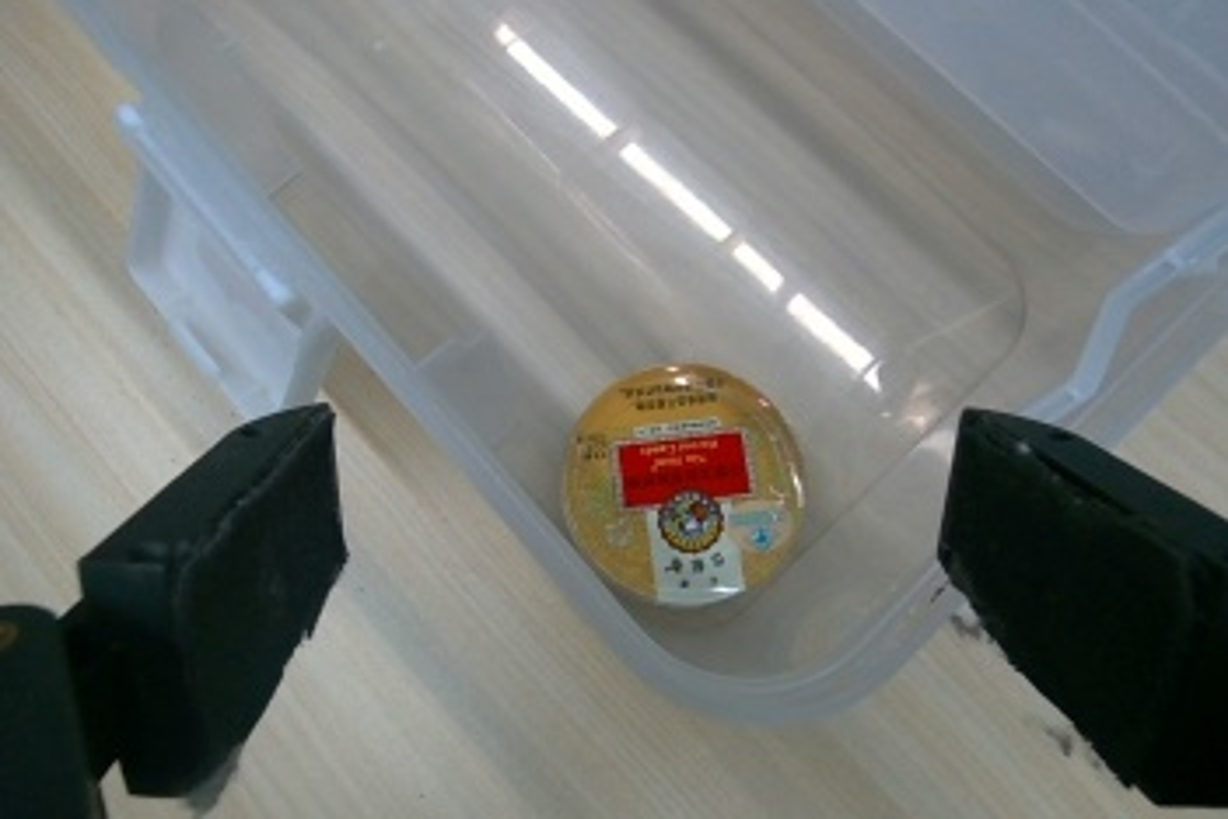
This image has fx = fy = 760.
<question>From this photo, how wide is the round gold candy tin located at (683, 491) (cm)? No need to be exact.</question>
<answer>Around 7 centimetres</answer>
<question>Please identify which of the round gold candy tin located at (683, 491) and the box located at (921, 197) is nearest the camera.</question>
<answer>The round gold candy tin</answer>
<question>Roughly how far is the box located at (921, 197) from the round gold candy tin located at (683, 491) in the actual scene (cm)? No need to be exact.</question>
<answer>Around 14 centimetres</answer>
